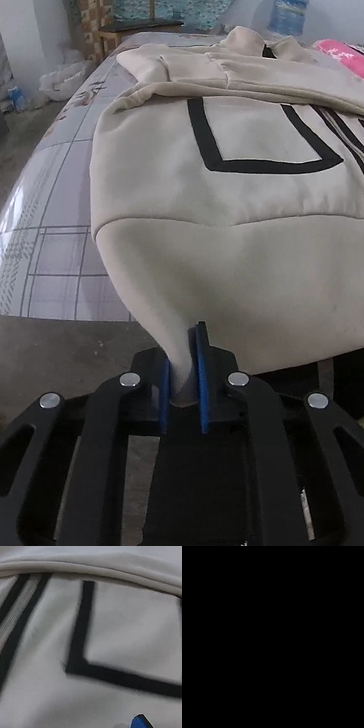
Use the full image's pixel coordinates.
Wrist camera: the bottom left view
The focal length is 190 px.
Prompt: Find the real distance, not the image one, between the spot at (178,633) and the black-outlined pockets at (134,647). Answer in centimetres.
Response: 5.3 cm

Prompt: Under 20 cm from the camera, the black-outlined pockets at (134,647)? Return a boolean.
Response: True

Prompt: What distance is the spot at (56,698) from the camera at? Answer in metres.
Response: 0.119 m

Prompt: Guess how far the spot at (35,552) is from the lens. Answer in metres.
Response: 0.228 m

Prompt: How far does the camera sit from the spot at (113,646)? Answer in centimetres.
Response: 15.2 cm

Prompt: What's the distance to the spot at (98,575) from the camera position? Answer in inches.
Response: 8.4 in

